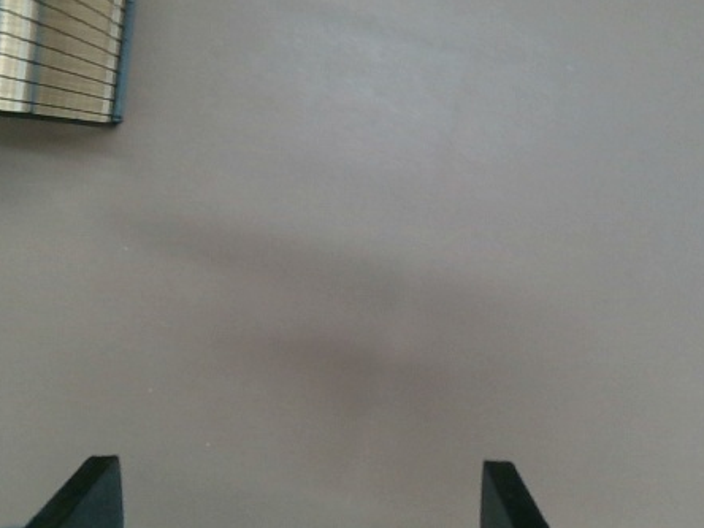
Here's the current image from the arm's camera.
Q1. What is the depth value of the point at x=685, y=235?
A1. About 0.553m from the camera.

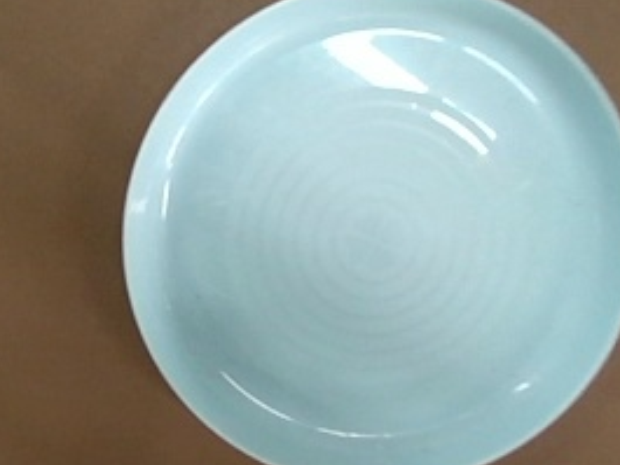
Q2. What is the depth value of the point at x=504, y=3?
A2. About 0.317m from the camera.

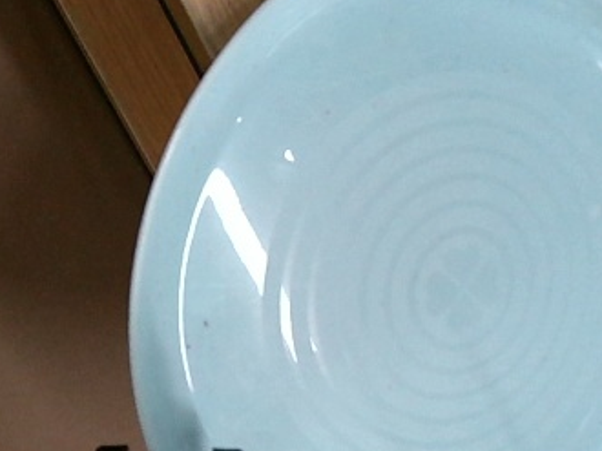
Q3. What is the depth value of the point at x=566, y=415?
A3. About 0.206m from the camera.

